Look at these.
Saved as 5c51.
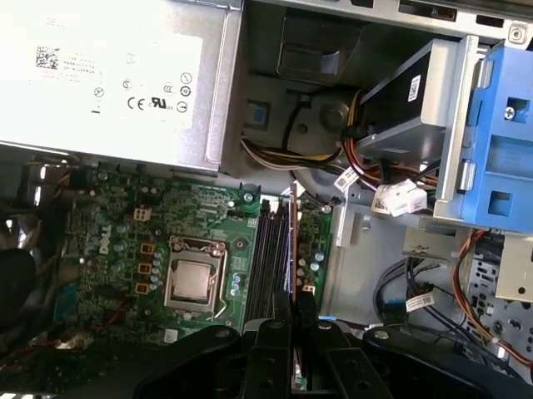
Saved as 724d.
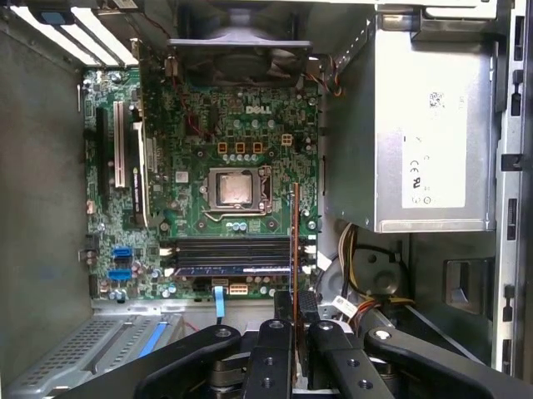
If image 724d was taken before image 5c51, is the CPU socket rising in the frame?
No

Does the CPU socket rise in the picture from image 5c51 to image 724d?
Yes

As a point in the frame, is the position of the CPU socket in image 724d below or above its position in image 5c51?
Above

